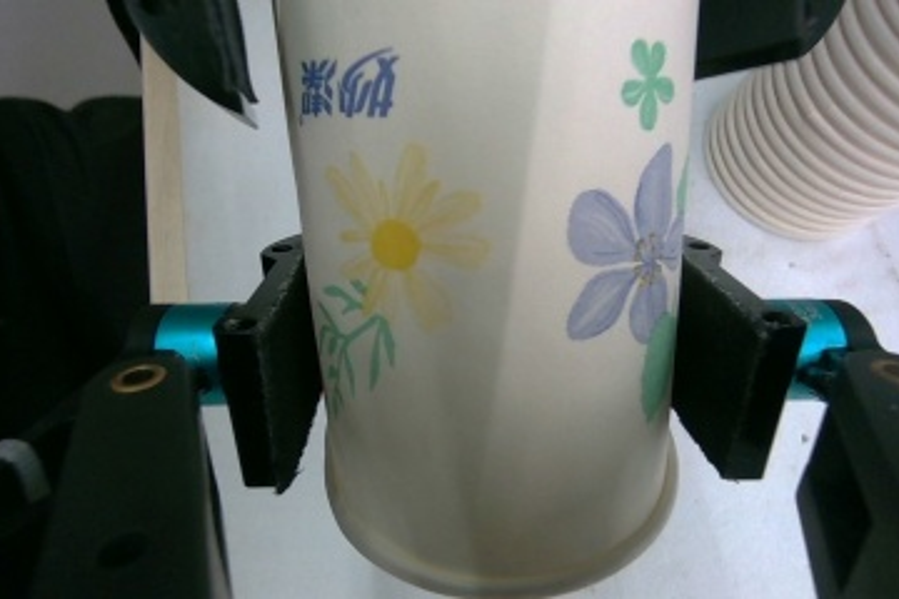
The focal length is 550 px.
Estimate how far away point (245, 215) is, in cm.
19.2
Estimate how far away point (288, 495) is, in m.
0.165
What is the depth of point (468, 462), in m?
0.077
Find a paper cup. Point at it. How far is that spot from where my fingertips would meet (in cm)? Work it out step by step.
Where the fingertips would meet: at (484, 330), depth ≈ 11.2 cm
Paper cup: at (488, 288), depth ≈ 7.0 cm
Ahead = object depth − fingertip depth = 7.0 − 11.2 = -4.2 cm
Right of the fingertips ≈ -0.3 cm
Down from the fingertips ≈ -0.8 cm
Distance = √(ahead² + right² + down²) = √((-4.2)² + (-0.3)² + (-0.8)²) = 4.3 cm
